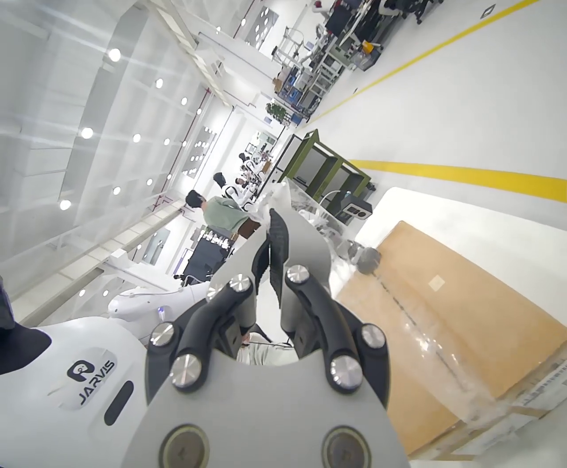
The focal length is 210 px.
> xyz of the white label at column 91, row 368 relative to the camera, in cm, axes x right, y down, z forward.
(-28.5, 22.1, 31.0)
